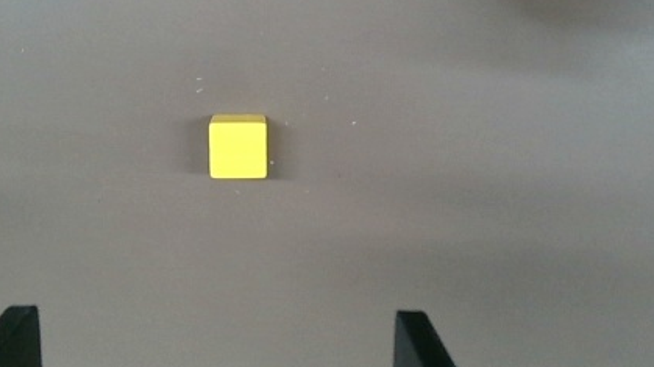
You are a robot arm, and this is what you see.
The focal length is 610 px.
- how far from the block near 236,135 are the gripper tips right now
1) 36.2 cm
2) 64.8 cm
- 1)
